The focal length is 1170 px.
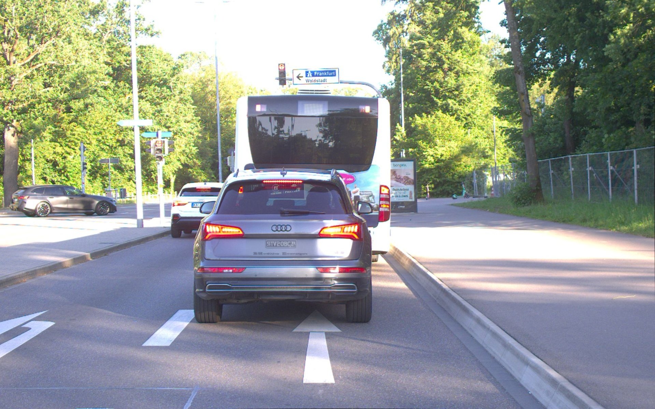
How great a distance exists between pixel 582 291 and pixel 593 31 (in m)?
34.1

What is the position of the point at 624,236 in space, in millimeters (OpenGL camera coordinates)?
(6178, -743, -24180)

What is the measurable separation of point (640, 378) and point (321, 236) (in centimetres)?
443

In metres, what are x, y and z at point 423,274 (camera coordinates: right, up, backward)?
(1.55, -1.16, -18.46)

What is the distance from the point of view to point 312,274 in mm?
11555

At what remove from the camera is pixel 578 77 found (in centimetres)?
5221

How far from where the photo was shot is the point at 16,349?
34.6ft

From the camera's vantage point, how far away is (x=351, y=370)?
9.42 metres

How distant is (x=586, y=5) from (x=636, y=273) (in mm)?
32242

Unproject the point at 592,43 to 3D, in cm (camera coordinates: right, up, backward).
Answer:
(1043, 609, -4557)

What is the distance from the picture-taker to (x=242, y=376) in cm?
912

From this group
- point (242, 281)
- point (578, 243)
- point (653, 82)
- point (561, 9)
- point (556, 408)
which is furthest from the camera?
point (561, 9)

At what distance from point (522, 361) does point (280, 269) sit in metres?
3.04

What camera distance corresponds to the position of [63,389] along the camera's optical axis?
8475 mm

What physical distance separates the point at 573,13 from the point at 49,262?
31.0 m

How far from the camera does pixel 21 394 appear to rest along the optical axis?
27.5 feet

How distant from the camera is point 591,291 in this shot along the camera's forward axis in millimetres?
13622

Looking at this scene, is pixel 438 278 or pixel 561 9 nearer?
pixel 438 278

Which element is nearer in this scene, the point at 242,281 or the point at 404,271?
the point at 242,281

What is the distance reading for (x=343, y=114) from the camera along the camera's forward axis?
18698 mm

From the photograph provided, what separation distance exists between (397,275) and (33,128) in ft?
198

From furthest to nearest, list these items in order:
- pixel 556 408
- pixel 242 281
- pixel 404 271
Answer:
pixel 404 271 → pixel 242 281 → pixel 556 408

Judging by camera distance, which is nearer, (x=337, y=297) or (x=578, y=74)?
(x=337, y=297)
